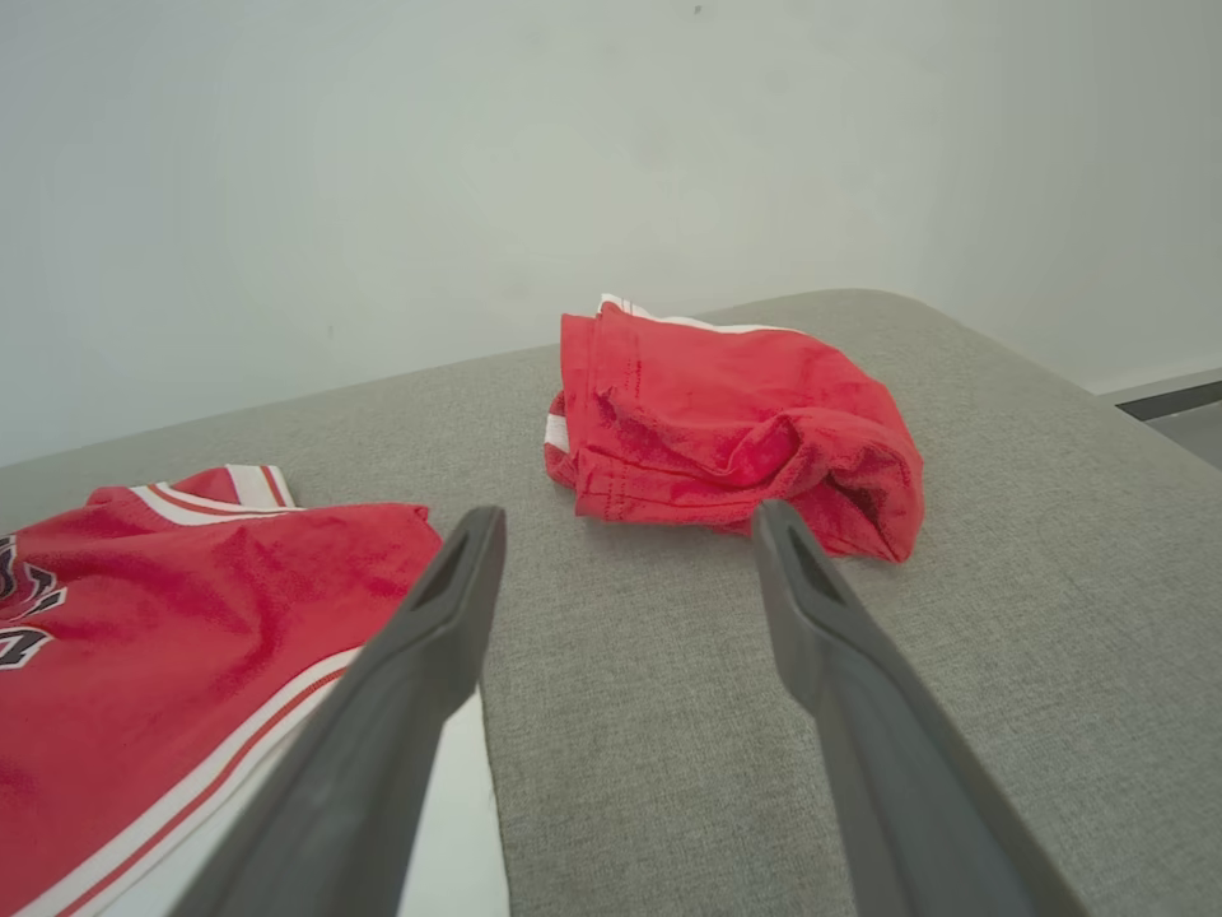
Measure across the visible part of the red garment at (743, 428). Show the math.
True size ~ 14.7 cm
Edges: (556, 400), (918, 454)
Size in the image = sqrt((918 - 556)**2 + (454 - 400)**2) = 366 px
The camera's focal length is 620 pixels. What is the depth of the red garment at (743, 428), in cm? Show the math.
Depth = focal length * true size / size in the image = 620 * 14.7 / 366 = 24.9 cm
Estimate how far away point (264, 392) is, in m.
0.614
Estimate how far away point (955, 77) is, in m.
0.597
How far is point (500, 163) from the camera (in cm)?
55.7
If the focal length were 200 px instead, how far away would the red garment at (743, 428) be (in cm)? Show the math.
Depth = focal length * true size / size in the image = 200 * 14.7 / 366 = 8.0 cm
